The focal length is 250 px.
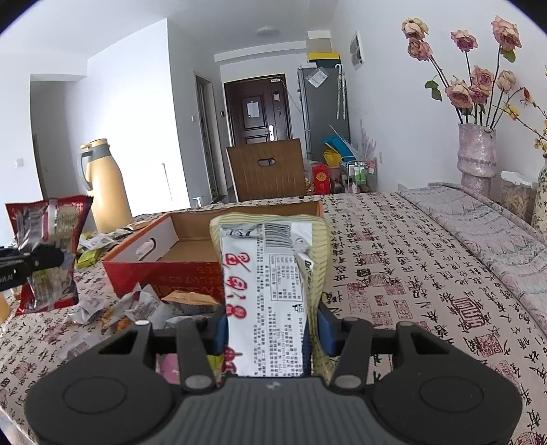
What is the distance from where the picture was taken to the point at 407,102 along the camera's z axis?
1.13 m

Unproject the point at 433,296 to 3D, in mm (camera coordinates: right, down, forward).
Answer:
(204, 63, 278)

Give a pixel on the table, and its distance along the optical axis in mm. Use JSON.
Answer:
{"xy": [393, 274], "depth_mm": 341}

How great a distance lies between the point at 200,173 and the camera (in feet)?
10.65

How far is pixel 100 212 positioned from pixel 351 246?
2.438 feet

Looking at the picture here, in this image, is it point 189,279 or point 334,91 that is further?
point 334,91

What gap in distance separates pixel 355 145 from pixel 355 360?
2.91 metres

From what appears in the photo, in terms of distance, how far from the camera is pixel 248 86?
412.0 centimetres

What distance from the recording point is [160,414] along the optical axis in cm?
4.1

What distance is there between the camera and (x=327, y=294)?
12.63 inches

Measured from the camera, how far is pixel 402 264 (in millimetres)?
359

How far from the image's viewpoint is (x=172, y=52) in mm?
2168

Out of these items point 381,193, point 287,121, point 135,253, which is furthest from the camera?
point 287,121

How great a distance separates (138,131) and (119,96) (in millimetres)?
606

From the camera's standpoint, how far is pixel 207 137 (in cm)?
355.9

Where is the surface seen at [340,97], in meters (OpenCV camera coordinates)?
(0.799, -1.819, 2.624)

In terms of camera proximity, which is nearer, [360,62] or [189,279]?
[189,279]

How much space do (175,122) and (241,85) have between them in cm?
237.5
